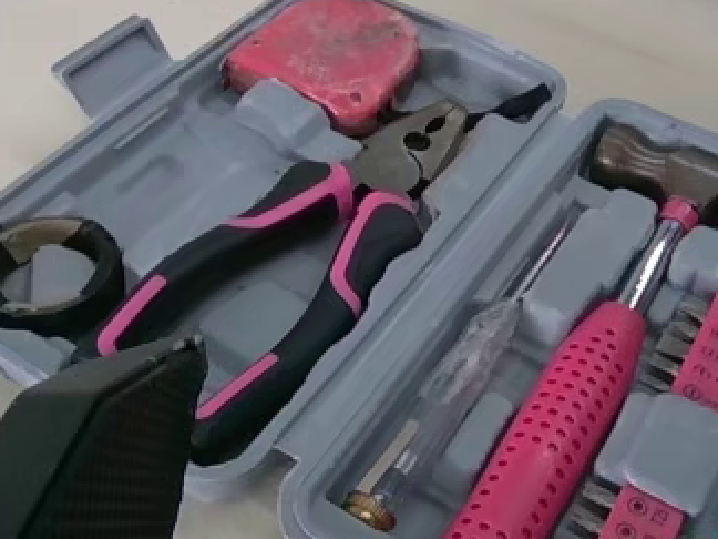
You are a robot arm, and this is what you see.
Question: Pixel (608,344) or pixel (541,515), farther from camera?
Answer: pixel (608,344)

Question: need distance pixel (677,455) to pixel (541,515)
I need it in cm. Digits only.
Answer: 3.8

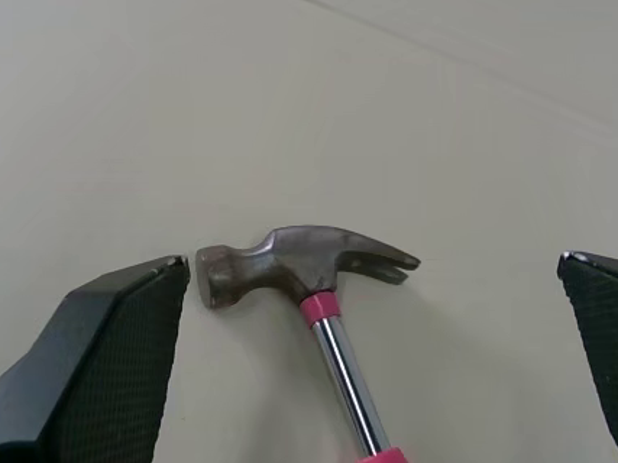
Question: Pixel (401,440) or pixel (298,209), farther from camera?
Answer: pixel (298,209)

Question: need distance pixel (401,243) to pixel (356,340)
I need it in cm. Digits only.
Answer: 4.4

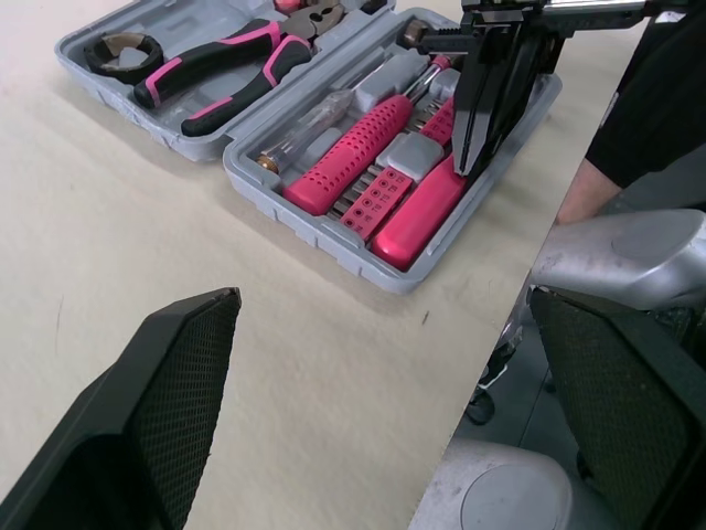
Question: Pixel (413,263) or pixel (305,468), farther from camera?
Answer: pixel (413,263)

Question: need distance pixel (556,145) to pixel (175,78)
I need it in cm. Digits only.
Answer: 23.7

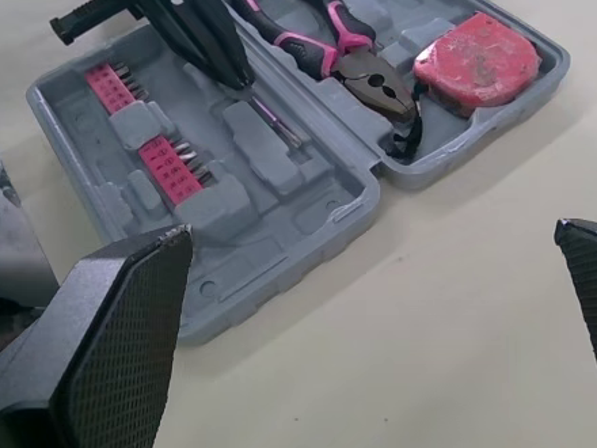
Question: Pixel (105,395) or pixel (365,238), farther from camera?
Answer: pixel (365,238)

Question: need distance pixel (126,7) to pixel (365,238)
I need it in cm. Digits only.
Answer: 17.9

